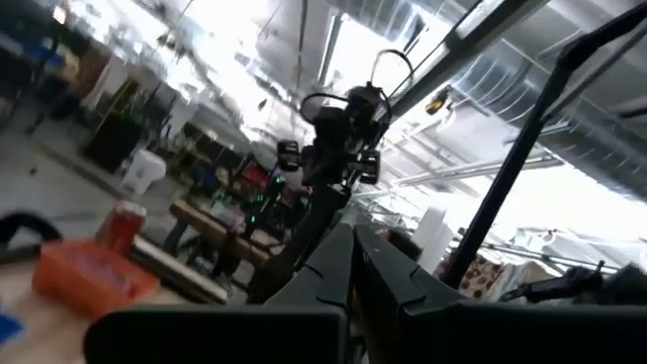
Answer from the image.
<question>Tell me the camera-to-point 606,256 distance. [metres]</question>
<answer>3.53</answer>
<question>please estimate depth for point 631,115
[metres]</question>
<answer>2.11</answer>
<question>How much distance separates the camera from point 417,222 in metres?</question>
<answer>5.30</answer>
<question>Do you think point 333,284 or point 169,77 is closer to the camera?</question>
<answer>point 333,284</answer>
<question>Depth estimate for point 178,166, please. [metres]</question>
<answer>5.17</answer>
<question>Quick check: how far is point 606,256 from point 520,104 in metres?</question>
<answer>2.38</answer>
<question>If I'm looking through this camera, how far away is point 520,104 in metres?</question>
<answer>2.44</answer>
